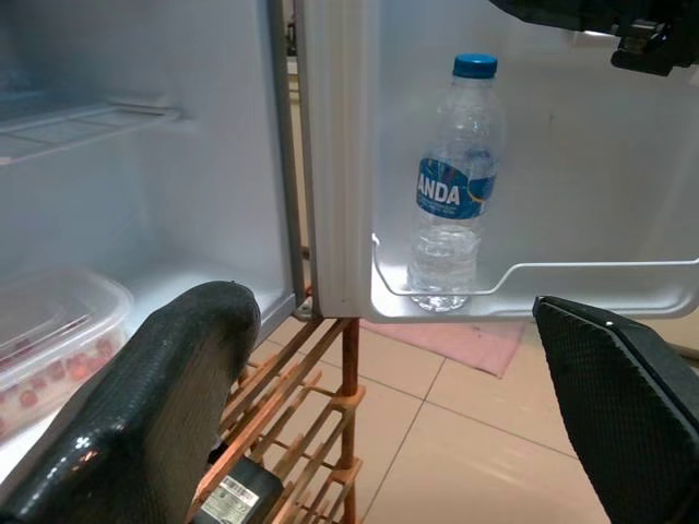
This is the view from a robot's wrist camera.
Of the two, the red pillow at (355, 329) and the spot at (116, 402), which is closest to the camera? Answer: Not in view.
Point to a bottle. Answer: (454, 186)
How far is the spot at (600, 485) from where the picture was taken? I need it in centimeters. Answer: 7.6cm.
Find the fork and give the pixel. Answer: Fork not visible.
